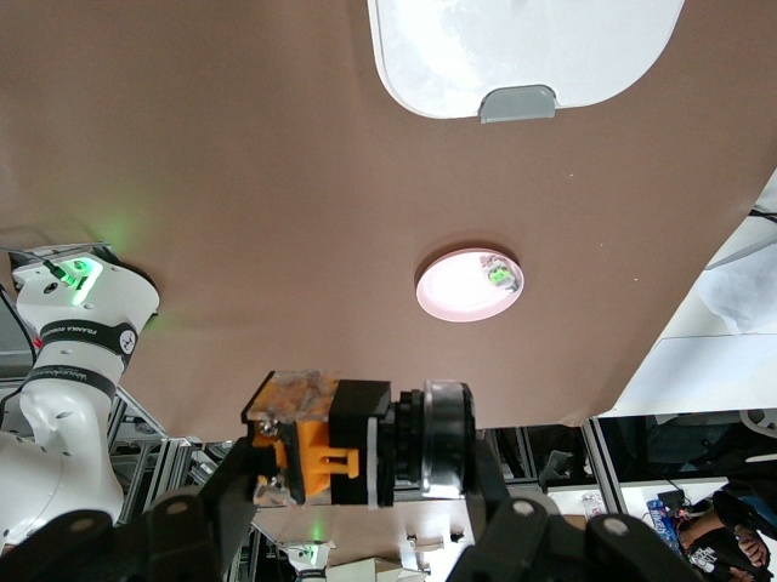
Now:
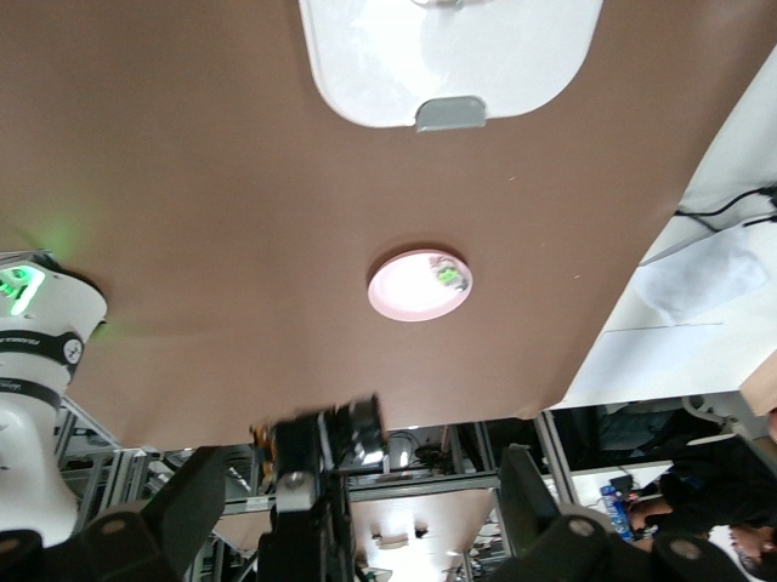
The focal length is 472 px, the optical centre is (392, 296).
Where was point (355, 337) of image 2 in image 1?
[400, 336]
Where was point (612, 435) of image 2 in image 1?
[661, 447]
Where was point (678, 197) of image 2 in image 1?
[755, 195]
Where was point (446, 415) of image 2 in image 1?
[486, 419]
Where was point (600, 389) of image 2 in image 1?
[653, 399]
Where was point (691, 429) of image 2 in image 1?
[750, 445]
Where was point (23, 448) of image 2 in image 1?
[84, 434]
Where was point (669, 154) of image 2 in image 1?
[747, 149]
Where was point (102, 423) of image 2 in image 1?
[151, 413]
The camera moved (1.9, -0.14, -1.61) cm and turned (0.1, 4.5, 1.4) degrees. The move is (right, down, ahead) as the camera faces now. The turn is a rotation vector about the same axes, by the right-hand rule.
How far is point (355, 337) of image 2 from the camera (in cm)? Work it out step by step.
Same point in image 1: (400, 336)
Lens distortion: small
Without the rotation = (400, 336) rotated by (-0.1, -4.5, -1.4) degrees = (364, 337)
Shift in x = 364 - 355 = 9 px, too small to triangulate
Depth ≈ 96.6 cm
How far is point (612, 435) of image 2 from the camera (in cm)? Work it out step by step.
Same point in image 1: (661, 447)
Lens distortion: small
Without the rotation = (661, 447) rotated by (-0.1, -4.5, -1.4) degrees = (617, 436)
Shift in x = 617 - 612 = 5 px, too small to triangulate
Depth ≈ 203.5 cm
